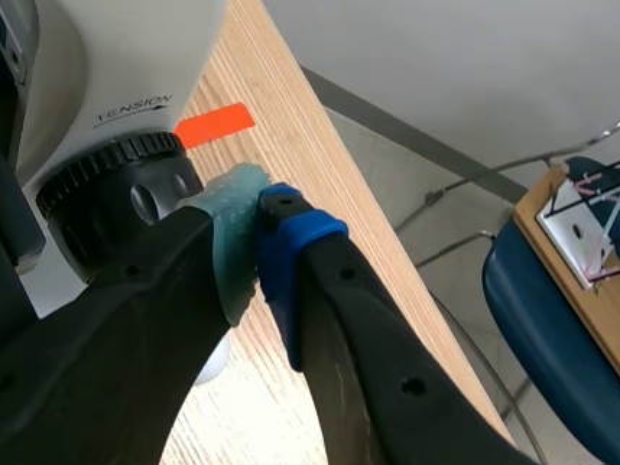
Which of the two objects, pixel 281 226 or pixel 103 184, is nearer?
pixel 281 226

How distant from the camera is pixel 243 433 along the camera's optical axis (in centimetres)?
33.5

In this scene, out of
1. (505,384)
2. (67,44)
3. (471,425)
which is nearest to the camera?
(471,425)

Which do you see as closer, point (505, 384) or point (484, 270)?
point (484, 270)

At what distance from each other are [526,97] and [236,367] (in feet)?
3.67

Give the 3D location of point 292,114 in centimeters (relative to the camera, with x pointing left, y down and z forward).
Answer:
(1.3, -9.0, 42.5)

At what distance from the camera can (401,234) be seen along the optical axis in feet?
4.76

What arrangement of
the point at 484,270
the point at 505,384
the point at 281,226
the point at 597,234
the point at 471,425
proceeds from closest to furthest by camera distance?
1. the point at 471,425
2. the point at 281,226
3. the point at 484,270
4. the point at 597,234
5. the point at 505,384

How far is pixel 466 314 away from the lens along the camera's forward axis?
4.853ft

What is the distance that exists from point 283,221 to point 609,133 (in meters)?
1.01

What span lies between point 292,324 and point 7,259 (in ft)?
0.22

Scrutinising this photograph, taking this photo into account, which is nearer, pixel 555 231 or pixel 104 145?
pixel 104 145

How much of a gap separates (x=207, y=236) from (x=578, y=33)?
115.9 cm

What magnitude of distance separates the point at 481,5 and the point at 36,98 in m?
1.06

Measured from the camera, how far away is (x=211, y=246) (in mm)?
108

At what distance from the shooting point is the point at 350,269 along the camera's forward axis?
93 millimetres

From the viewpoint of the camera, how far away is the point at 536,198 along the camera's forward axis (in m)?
0.99

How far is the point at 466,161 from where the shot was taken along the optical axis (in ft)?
5.01

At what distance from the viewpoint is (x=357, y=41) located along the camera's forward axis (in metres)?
1.20

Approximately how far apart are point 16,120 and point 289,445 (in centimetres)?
25.5

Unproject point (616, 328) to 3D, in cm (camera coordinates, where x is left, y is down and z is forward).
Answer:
(-53.0, 16.6, 98.3)

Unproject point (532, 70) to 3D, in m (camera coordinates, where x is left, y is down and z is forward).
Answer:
(-0.471, -0.344, 1.172)

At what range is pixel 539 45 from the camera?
1.10 m
